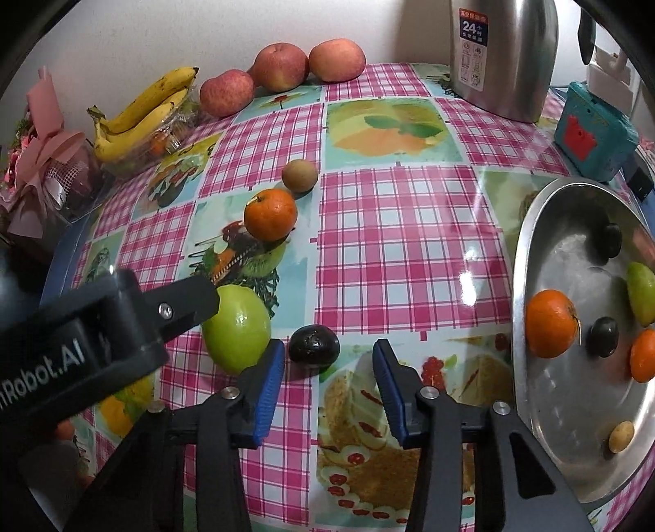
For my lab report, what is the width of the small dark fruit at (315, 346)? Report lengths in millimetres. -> 25 millimetres.
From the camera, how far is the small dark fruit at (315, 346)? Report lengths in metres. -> 0.118 metres.
